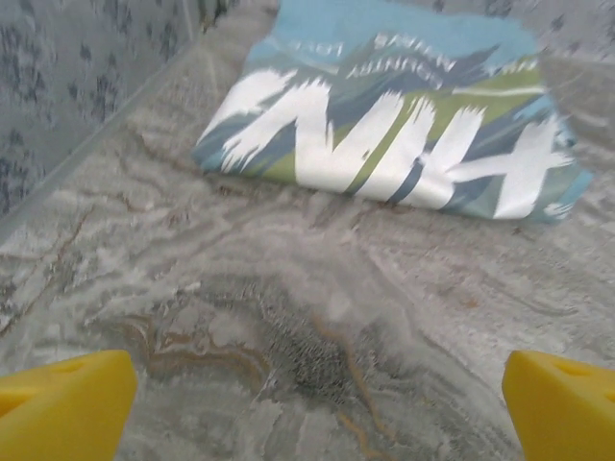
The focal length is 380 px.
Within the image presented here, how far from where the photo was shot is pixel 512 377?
0.296 feet

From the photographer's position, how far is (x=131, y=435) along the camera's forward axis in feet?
0.479

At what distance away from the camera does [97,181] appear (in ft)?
0.756

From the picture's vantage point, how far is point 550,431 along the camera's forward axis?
0.077 metres

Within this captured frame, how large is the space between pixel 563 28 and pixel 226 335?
1.386ft

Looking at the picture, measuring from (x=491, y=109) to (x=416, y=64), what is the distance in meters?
0.061

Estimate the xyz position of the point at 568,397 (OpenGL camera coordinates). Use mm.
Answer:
(49, -32, -71)

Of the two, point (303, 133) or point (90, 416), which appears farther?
point (303, 133)

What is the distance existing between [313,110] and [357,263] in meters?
0.103

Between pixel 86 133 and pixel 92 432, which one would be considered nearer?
pixel 92 432

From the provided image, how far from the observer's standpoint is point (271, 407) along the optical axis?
15.5cm

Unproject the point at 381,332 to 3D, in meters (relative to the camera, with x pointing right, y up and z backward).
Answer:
(0.033, -0.048, -0.177)

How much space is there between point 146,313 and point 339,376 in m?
0.095

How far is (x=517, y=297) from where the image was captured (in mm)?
191

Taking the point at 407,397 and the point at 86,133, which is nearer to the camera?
the point at 407,397

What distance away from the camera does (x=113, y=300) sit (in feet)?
0.596

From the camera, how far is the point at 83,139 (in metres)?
0.318
